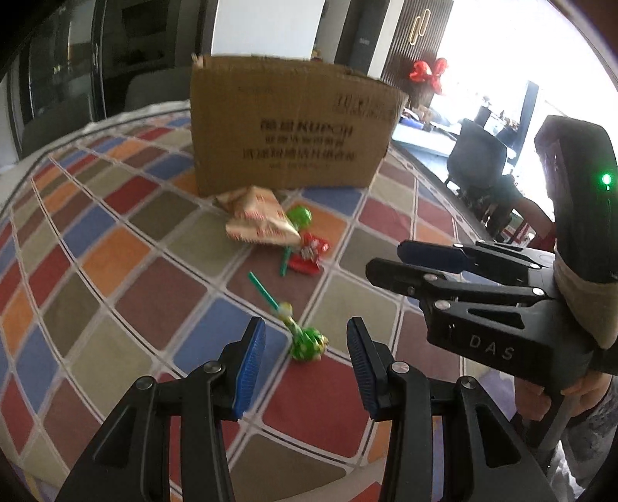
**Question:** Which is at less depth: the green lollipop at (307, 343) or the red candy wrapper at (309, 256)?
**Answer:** green lollipop

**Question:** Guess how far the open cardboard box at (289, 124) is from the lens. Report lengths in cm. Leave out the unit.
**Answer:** 20.8

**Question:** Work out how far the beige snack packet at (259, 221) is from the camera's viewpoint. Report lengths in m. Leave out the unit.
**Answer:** 0.195

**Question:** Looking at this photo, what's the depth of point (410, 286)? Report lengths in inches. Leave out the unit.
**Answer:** 4.7

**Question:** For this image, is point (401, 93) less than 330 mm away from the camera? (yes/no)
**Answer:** yes

